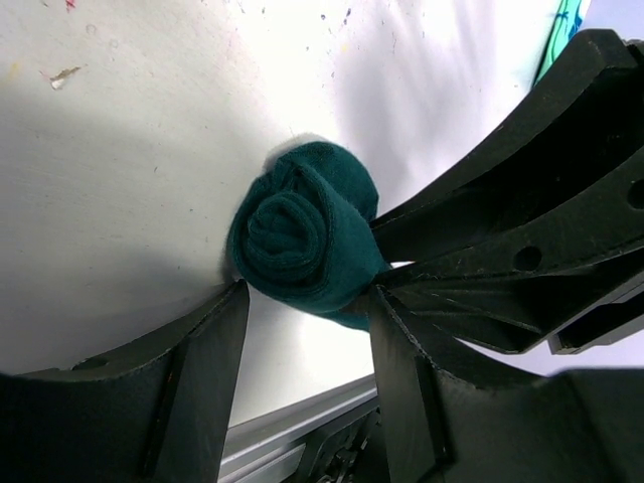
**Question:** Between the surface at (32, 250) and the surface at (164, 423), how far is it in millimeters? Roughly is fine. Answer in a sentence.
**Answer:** The segment joining the surface at (164, 423) and the surface at (32, 250) has a length of 49 mm.

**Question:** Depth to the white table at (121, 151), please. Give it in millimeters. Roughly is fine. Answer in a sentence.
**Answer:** Relative to the camera, the white table at (121, 151) sits at a depth of 97 mm.

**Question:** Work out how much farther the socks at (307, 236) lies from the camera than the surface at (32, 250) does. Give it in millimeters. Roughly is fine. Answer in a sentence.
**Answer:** The socks at (307, 236) sit deeper in the scene than the surface at (32, 250), by 35 mm.

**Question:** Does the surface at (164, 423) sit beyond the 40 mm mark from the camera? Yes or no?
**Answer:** yes

